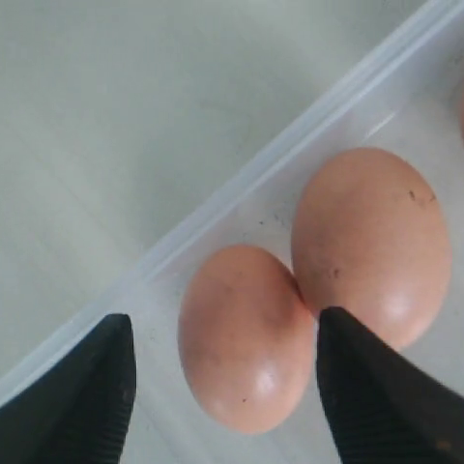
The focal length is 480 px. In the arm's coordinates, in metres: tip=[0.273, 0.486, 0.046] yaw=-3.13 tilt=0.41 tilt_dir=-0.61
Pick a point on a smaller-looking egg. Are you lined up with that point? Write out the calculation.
Smaller-looking egg: pixel (245, 338)
Where the gripper would land: (238, 331)
Gap right in the picture ≈ 0.002 m
Gap up in the picture ≈ -0.001 m
Picture right, in the arm's axes = (cos(yaw), sin(yaw)) = (cos(-3.13), sin(-3.13)) = (-1.000, -0.012)
Picture up, in the arm's axes = (-sin(yaw), cos(yaw)) = (0.012, -1.000)
Move = gap right × picture right + gap up × picture up = 0.002 × (-1.000, -0.012) + (-0.001) × (0.012, -1.000) = (-0.002, 0.001) m
Target = tip + move = (0.273, 0.486) + (-0.002, 0.001) = (0.271, 0.487) m
Distance to move = √((-0.002)² + 0.001²) = 0.002 m
Lined up (within 0.02 m)? 0.002 < 0.02, so yes
